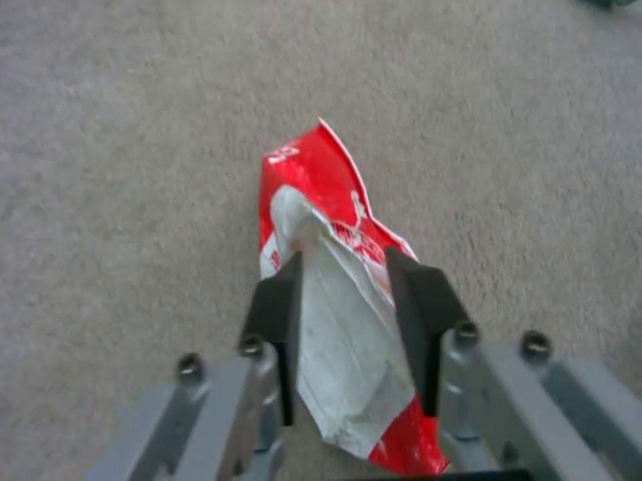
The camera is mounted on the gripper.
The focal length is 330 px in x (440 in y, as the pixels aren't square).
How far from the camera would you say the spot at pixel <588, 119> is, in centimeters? The camera is 29.0 cm from the spot at pixel <588, 119>.
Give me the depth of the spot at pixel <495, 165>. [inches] 10.1 in, roughly.
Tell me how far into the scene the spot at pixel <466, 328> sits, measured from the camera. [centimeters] Roughly 8.5 cm.
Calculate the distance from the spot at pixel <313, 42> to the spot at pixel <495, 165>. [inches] Estimated: 6.3 in.
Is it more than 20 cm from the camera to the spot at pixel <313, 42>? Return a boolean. true
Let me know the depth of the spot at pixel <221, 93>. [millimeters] 232 mm or so.
